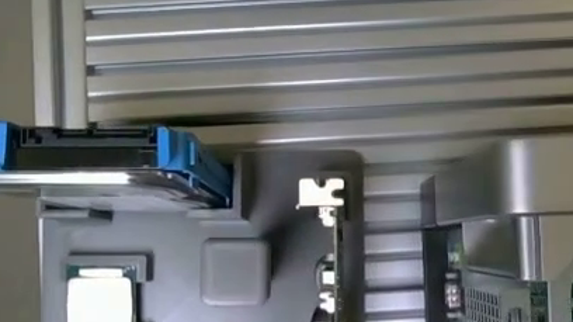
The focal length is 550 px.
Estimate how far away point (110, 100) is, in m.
0.383
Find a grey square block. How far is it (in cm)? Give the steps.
Pixel: (233, 262)
Edge pixels: (201, 272), (270, 272)
Size in pixels = 270 − 201 = 69 px
Real size ≈ 2.9 cm
Depth = focal length × real size / size in pixels = 550 × 2.9 / 69 = 23.1 cm
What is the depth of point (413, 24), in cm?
38.2
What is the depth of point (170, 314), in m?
0.369
